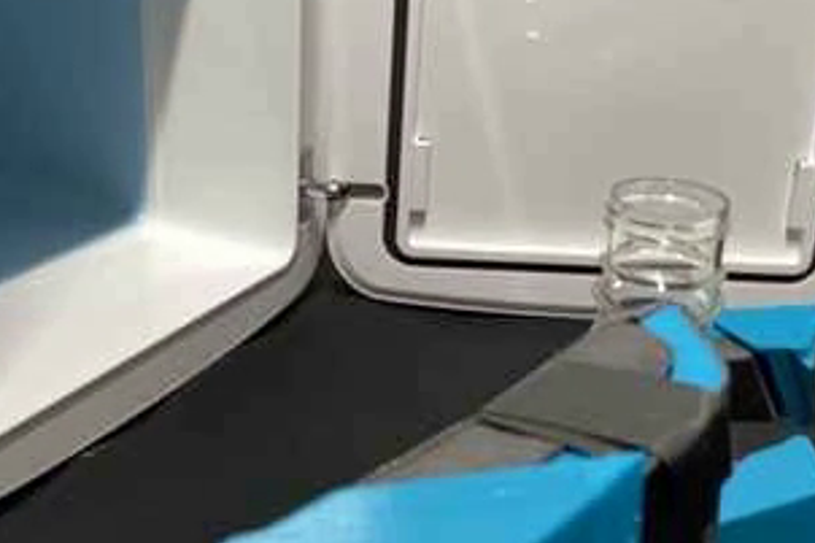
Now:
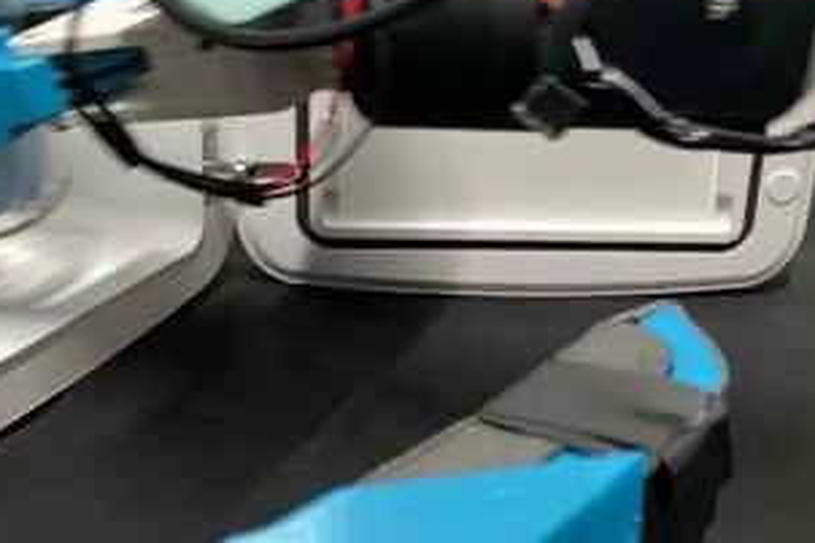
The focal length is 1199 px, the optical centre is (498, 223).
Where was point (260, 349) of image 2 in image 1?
[349, 362]
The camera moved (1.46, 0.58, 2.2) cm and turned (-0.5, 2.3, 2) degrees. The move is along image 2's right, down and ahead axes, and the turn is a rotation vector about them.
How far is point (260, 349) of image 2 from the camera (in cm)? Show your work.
Same point in image 1: (349, 362)
Lens distortion: small
Corrected for the turn = (349, 362) rotated by (0.5, -2.3, -2) degrees = (305, 358)
Shift in x = 305 - 260 = 45 px
Pixels from centre = 305 - 498 = -193 px
Depth = (focal length · move right - pixels from centre · move ahead) / shift = (1199 · 1.46 - (-193) · 2.2) / 45 = (1750.54 - (-424.6)) / 45 = 2175.14 / 45 = 48.3 cm
